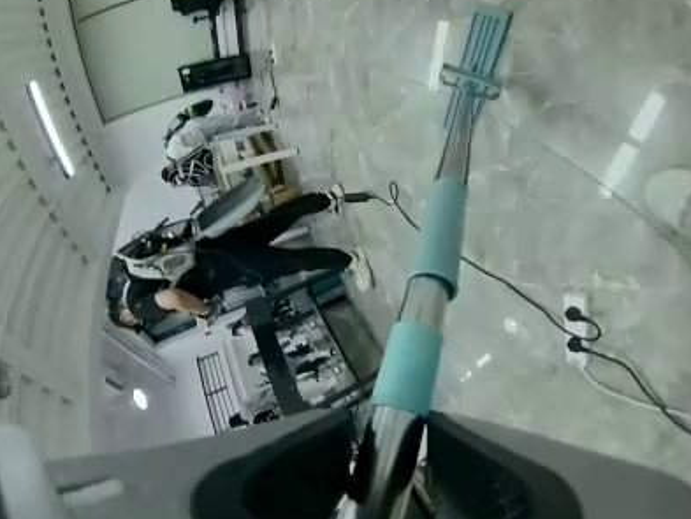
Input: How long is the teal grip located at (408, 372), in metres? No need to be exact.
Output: Roughly 0.04 m
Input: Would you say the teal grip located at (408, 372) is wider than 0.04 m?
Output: No
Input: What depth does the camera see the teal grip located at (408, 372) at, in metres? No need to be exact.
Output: Roughly 0.11 m
